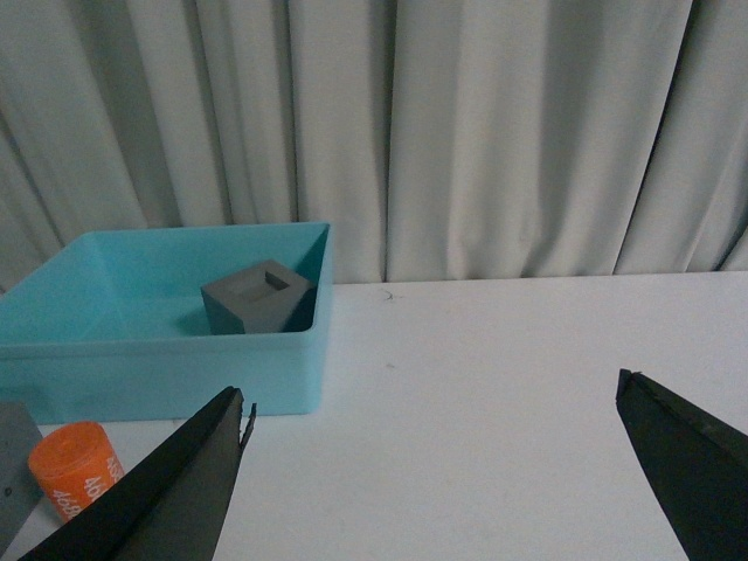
Quick one, camera's view: which side of the orange cylinder at (74,464) is closer to the gripper, left or right?
Right.

For a narrow frame that holds only half the photo, left or right, which half should go in so the rectangular-recess gray cube at (19,433) is excluded?
Right.

